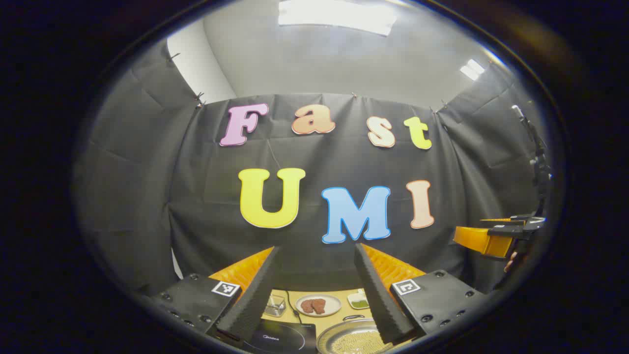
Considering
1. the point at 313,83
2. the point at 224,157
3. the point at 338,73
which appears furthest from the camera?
the point at 313,83

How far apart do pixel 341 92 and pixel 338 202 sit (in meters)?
2.259

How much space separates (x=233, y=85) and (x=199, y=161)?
7.453 ft

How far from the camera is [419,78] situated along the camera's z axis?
4.884 feet

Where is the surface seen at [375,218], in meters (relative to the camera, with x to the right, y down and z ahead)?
(0.343, 0.247, 0.802)

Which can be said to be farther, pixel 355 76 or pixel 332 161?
pixel 355 76

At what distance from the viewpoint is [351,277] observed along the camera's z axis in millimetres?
729

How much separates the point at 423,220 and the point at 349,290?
2.205 ft

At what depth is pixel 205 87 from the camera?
1.387 meters

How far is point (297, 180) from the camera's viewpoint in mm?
833

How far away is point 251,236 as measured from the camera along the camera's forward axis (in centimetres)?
74.6

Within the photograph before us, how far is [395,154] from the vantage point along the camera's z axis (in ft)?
2.975

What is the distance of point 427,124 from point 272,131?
47.39 inches

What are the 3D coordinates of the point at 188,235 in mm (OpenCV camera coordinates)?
(-775, 396, 681)

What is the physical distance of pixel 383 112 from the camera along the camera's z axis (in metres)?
0.980

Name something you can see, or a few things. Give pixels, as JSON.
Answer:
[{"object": "pot", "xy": [352, 339]}, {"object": "glass container", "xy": [275, 305]}, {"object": "black induction cooktop", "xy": [279, 339]}]

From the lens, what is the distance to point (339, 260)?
29.61 inches

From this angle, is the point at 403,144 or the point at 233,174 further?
the point at 403,144
